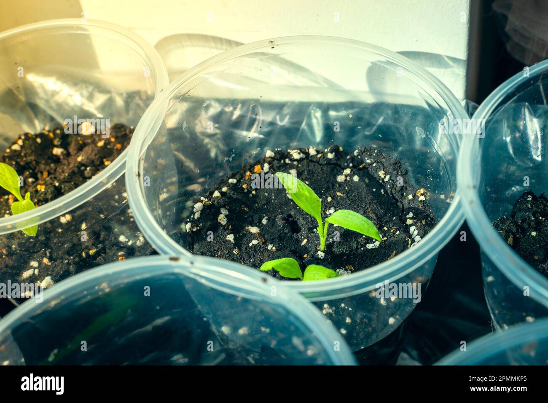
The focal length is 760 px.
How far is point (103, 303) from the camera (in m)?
0.193
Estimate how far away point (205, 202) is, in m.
0.239
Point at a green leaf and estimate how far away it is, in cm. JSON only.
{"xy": [354, 223], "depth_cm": 20.6}
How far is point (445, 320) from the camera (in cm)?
22.6
